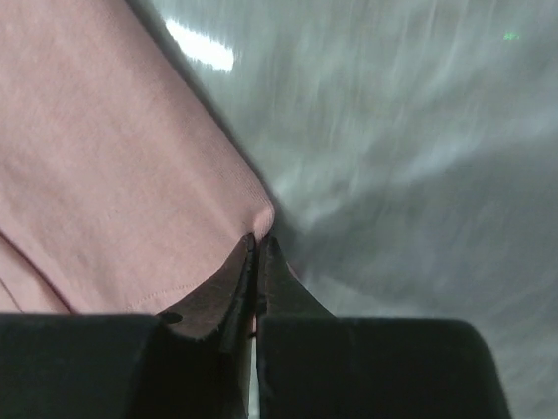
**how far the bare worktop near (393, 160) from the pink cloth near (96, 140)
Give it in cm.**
10.7 centimetres

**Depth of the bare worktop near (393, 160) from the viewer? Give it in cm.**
12.0 centimetres

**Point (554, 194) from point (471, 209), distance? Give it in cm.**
2.2 centimetres

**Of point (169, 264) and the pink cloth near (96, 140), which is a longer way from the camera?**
point (169, 264)

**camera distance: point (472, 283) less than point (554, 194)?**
no

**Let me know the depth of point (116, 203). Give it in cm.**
15.9 centimetres

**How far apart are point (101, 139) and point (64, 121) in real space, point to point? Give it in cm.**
1.7 centimetres

